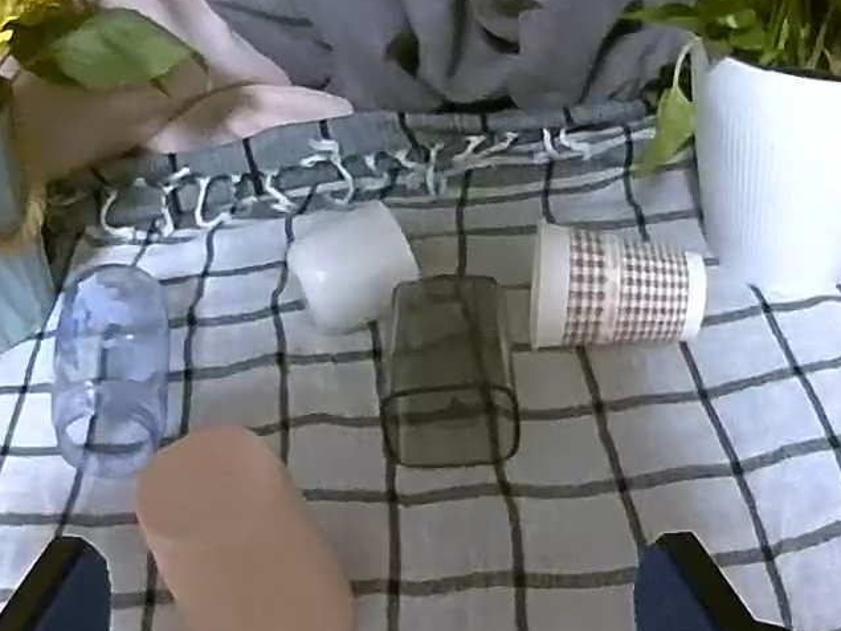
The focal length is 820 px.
**Were the photo reflected across its vertical midline, where would the white plant pot seen at column 796, row 157 end up, left or right?**
Left.

**Would the camera flash's light be weaker by the time it reached the pink-beige cup seen at column 237, row 545 than at the white cup seen at column 347, row 259?**
No.

**If a pan meant to centre the pink-beige cup seen at column 237, row 545 went the right way but far too far, which edge of the view would the pink-beige cup seen at column 237, row 545 drift toward, left or right?**
Right.

**Sorting items by how far they are from the camera, closest first, does the pink-beige cup seen at column 237, row 545 come after the white cup seen at column 347, row 259?**
No.

